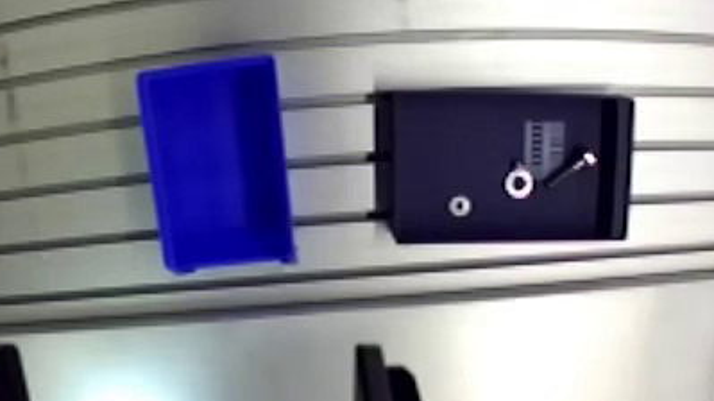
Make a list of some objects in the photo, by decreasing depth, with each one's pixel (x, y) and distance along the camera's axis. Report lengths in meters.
black tray: [444, 158], 0.560 m
blue plastic bin: [213, 135], 0.557 m

